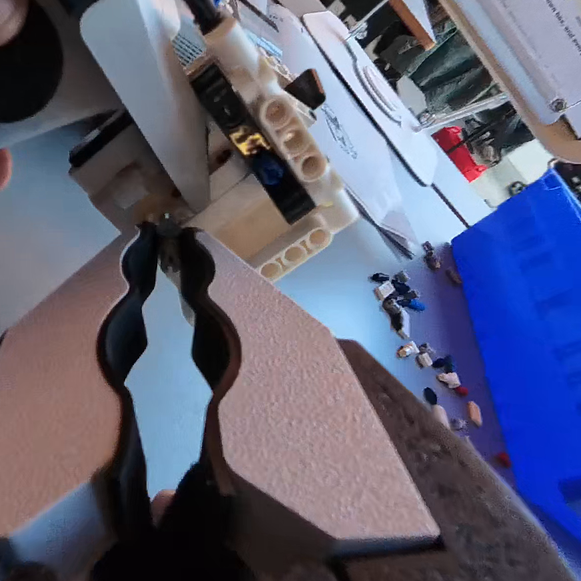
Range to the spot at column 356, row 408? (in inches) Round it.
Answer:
About 3 inches.
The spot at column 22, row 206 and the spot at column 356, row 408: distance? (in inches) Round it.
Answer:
About 6 inches.
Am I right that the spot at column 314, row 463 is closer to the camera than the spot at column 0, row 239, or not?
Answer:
Yes.
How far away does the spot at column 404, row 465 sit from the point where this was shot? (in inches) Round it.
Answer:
About 3 inches.
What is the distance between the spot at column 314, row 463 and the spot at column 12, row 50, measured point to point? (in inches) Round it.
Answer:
About 4 inches.
